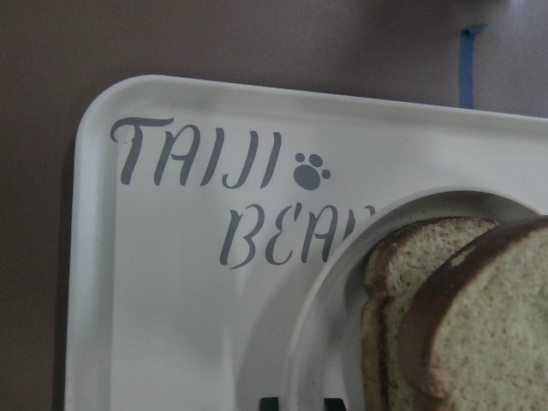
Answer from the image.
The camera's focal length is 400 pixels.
Question: What is the distance between the camera and point (199, 232)? Reply in plain English.
Answer: The range from the camera to point (199, 232) is 190 millimeters.

Question: Distance, point (199, 232) to point (234, 181)? Reply in plain English.
Answer: Between point (199, 232) and point (234, 181), the distance is 30 millimeters.

Question: Depth to point (96, 90), please. Reply in plain English.
Answer: The estimated depth of point (96, 90) from the camera is 185 millimeters.

Question: What distance is point (148, 33) from the camera at? Reply in plain English.
Answer: The camera sees point (148, 33) at a depth of 195 millimeters.

Question: Which sits in front relative to the camera, point (394, 347) or point (386, 19)? Reply in plain English.
Answer: Looking at point (394, 347) and point (386, 19), the camera sits closer to point (394, 347).

Question: camera to point (175, 98) distance pls
Reply in plain English.
Answer: The image puts point (175, 98) at a depth of 192 millimeters.

